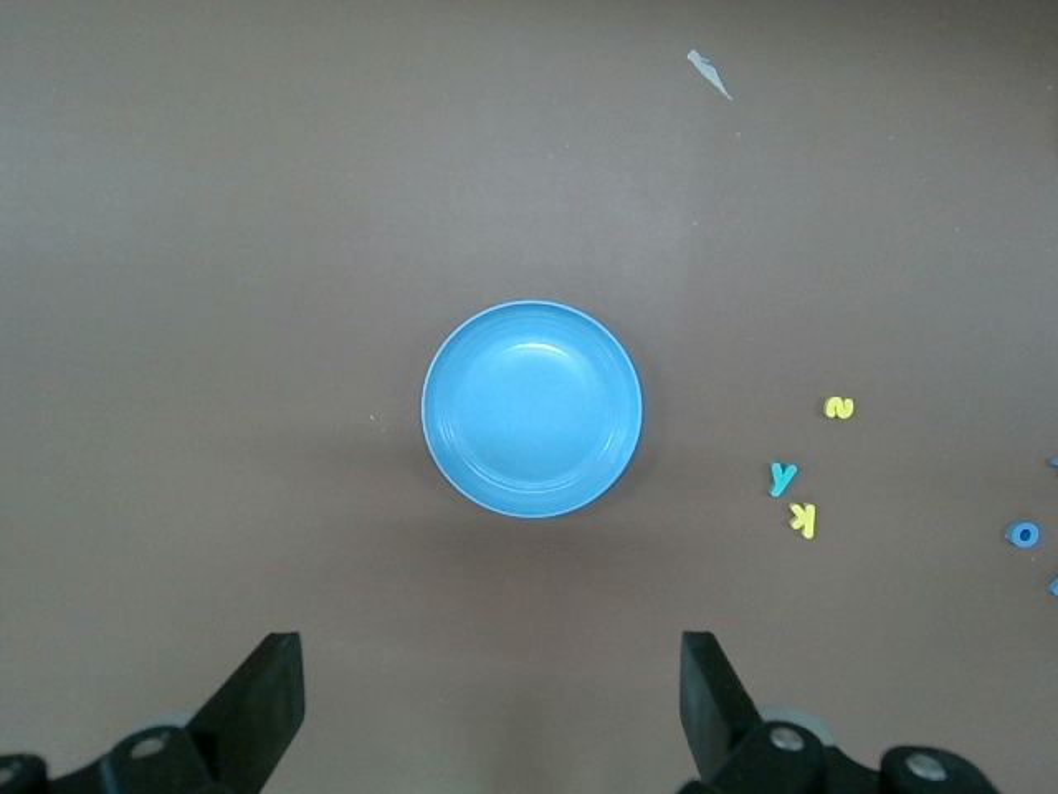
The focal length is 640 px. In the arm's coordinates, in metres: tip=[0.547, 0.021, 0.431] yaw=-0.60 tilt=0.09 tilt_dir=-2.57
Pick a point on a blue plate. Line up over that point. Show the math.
Blue plate: at (531, 411)
Where the gripper would land: (539, 391)
Error right in the image ≈ -0.008 m
Error up in the image ≈ -0.018 m
Image right, in the arm's axes = (cos(yaw), sin(yaw)) = (cos(-0.60), sin(-0.60)) = (0.825, -0.565)
Image up, in the arm's axes = (-sin(yaw), cos(yaw)) = (0.565, 0.825)
Move = error right × image right + error up × image up = -0.008 × (0.825, -0.565) + (-0.018) × (0.565, 0.825) = (-0.017, -0.010) m
New position = tip + move = (0.547, 0.021) + (-0.017, -0.010) = (0.530, 0.011) m
Length of the move = √((-0.017)² + (-0.010)²) = 0.01972 m
Lined up before moving (within 0.02 m)? 0.01972 < 0.02, so yes
